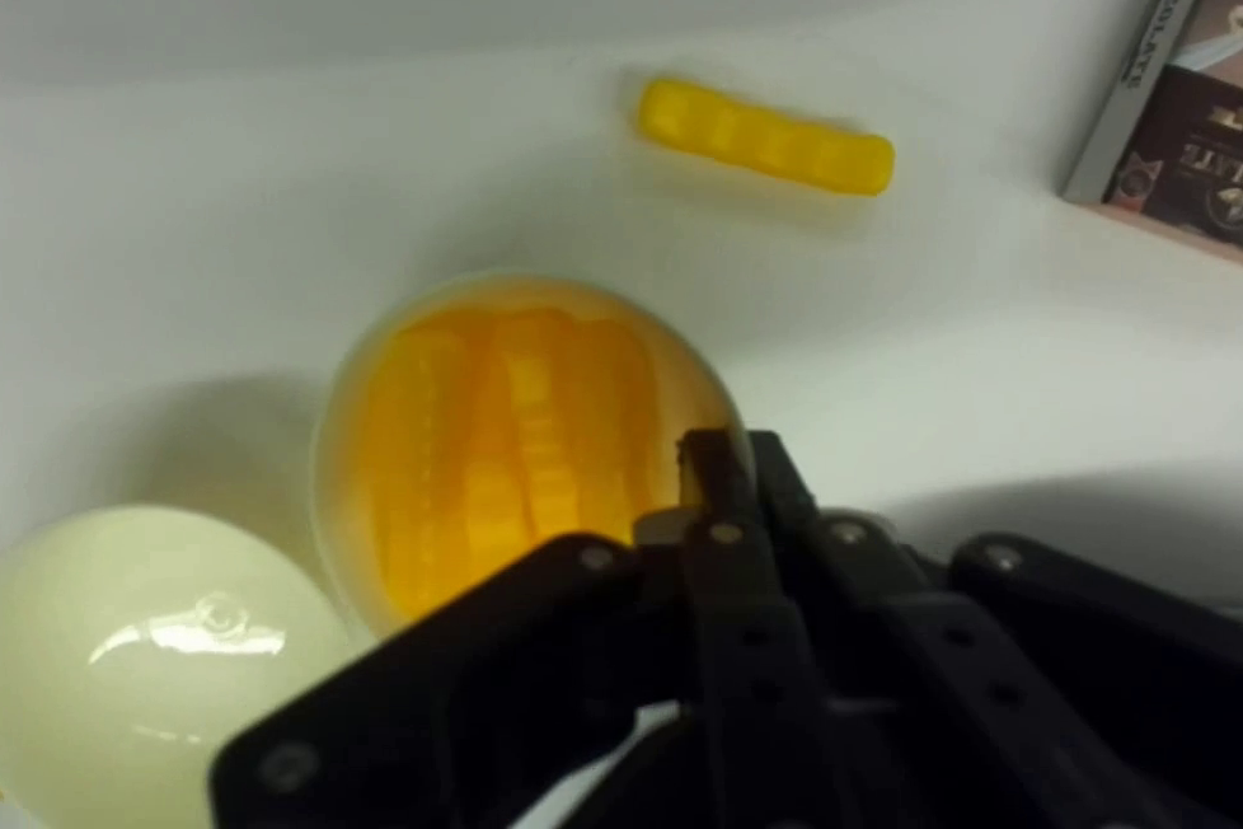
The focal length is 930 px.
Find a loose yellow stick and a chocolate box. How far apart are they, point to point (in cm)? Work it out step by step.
Loose yellow stick: at (767, 137), depth ≈ 18.5 cm
Chocolate box: at (1238, 106), depth ≈ 17.4 cm
Gap in the image plane ≈ 8.5 cm
Depth gap = 18.5 - 17.4 = 1.1 cm
Distance = sqrt(gap in the image plane^2 + depth gap^2) = sqrt(8.5^2 + 1.1^2) = 8.6 cm
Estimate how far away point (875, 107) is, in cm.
19.4
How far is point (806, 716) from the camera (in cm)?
8.6
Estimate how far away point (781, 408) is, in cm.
20.8
